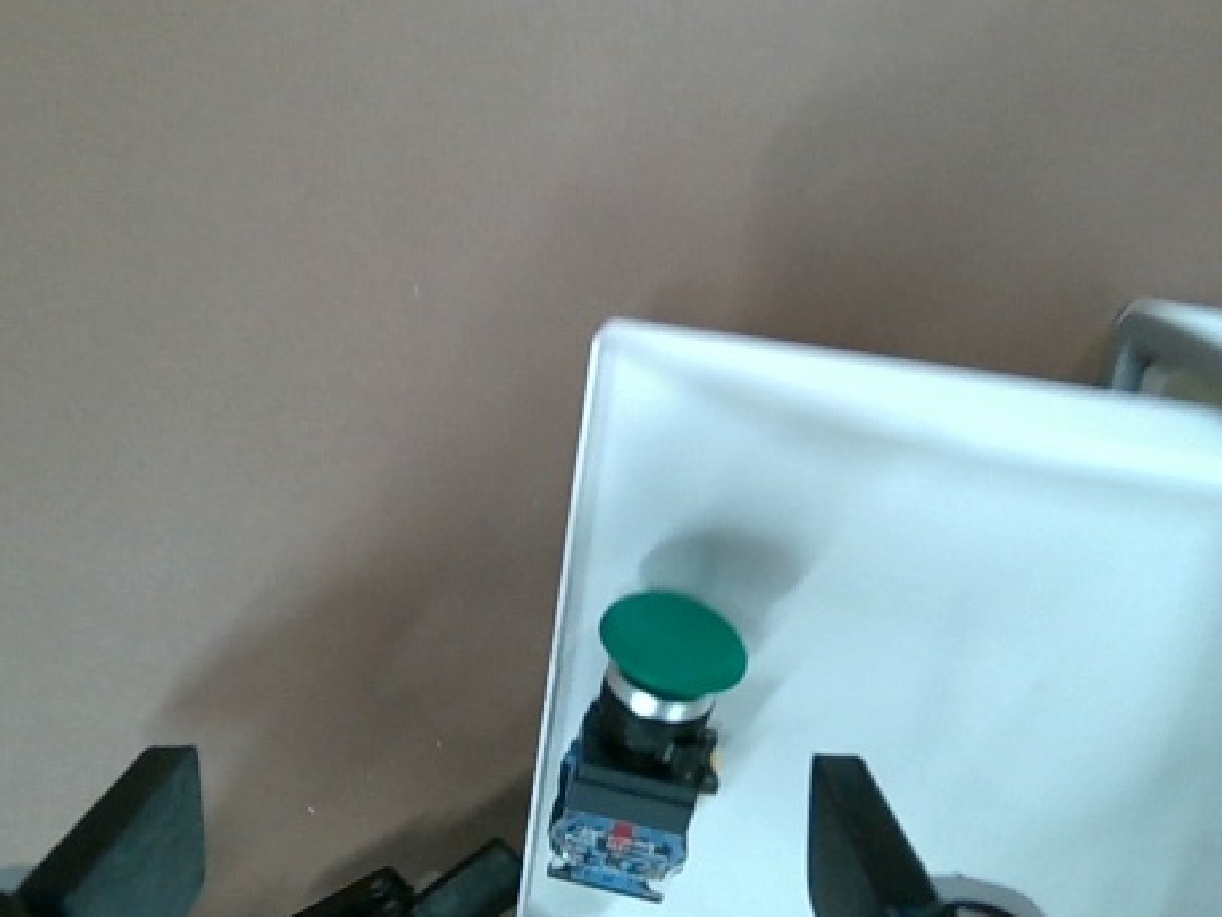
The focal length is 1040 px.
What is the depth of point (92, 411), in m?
0.37
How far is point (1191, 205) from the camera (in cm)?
31.6
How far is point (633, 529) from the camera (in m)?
0.28
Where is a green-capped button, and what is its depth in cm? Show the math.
Location: (668, 642)
Endpoints: (604, 644), (743, 644)
Size in the image = 743 - 604 = 139 px
Real size ≈ 3.7 cm
Distance from the camera = focal length * real size / size in the image = 1040 * 3.7 / 139 = 27.7 cm
